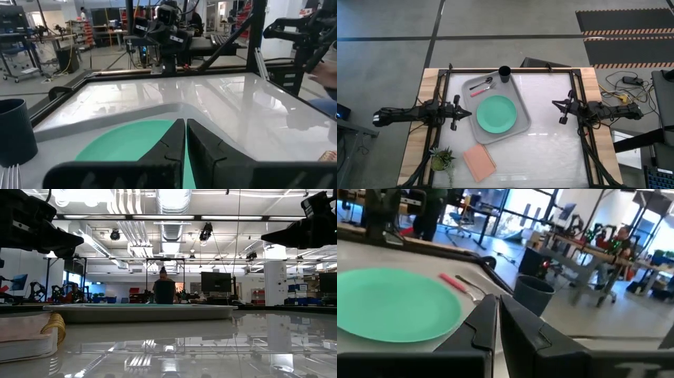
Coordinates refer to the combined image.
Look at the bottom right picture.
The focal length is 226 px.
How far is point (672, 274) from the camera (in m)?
4.780
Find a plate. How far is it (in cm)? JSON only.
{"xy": [389, 304], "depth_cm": 40.8}
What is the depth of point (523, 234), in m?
5.468
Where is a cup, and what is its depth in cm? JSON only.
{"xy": [534, 294], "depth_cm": 41.7}
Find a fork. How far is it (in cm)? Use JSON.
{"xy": [453, 282], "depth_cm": 58.4}
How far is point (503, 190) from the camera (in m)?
5.082
